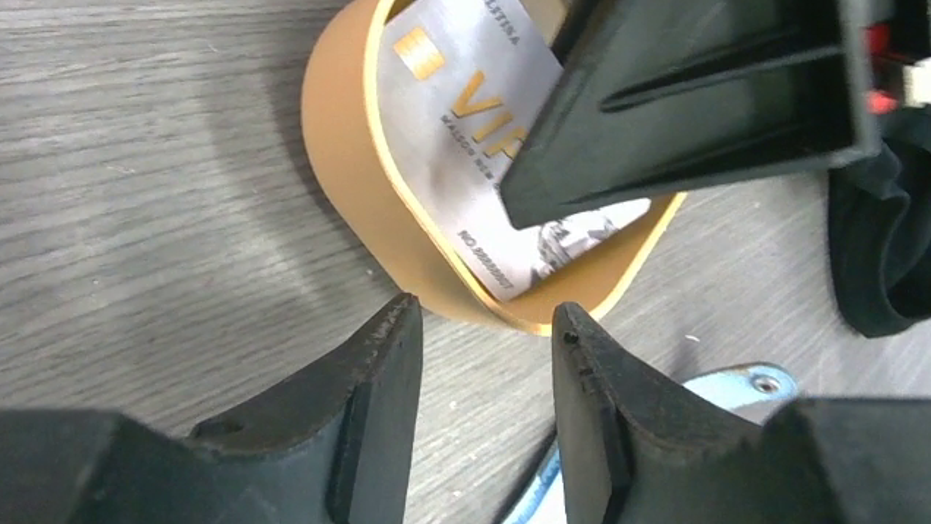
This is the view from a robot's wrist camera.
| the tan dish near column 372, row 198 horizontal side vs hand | left |
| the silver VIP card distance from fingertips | 0.062 m |
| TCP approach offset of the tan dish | 0.016 m |
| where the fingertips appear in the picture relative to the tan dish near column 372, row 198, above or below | below |
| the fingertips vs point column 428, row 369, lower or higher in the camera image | higher |
